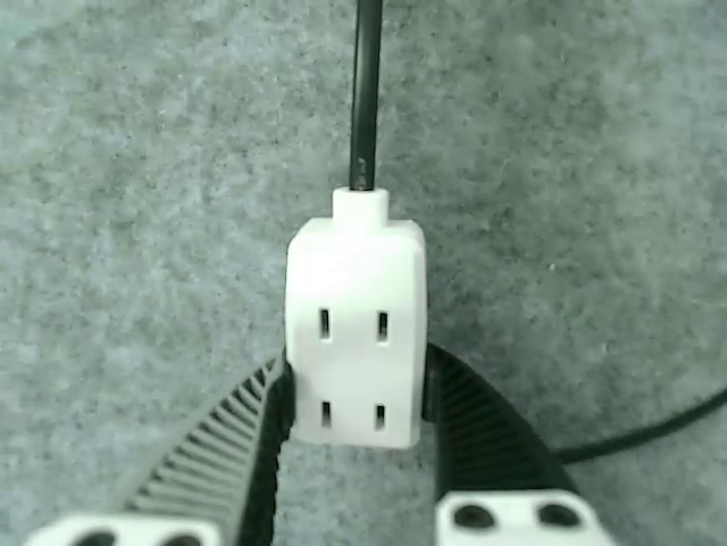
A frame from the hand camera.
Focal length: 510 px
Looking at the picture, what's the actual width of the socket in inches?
1.2
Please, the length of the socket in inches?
2.2
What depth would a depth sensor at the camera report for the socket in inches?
4.3
